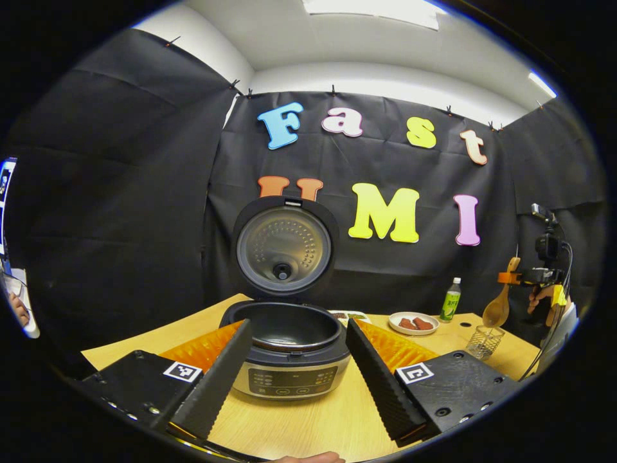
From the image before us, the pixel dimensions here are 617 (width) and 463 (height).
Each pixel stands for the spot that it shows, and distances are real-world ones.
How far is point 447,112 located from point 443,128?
0.199 metres

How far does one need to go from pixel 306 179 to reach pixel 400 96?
93.2cm

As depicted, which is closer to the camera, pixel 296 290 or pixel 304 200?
pixel 304 200

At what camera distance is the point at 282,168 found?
98.9 cm

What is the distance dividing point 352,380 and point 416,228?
2.644ft

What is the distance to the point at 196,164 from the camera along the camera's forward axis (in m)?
0.844

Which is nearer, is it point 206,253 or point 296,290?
point 296,290

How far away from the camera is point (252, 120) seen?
1014mm

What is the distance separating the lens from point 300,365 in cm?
20.9

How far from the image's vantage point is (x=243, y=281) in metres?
0.404

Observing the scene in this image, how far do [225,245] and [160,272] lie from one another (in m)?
0.361

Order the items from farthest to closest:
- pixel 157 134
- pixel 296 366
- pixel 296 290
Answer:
pixel 157 134 → pixel 296 290 → pixel 296 366

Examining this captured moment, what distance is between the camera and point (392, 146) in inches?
36.24

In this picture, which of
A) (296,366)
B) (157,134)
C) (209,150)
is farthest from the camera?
(209,150)

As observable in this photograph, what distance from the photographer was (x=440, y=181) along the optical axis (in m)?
0.876

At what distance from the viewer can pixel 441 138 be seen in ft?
2.879

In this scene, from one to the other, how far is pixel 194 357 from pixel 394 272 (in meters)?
0.934

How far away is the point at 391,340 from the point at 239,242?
361 millimetres

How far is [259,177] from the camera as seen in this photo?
3.257ft

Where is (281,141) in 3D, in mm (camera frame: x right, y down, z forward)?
(-145, -547, 993)

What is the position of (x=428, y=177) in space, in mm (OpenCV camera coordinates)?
(616, -316, 895)

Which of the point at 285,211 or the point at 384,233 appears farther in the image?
the point at 384,233

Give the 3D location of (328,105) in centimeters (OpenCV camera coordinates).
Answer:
(11.9, -83.3, 98.6)
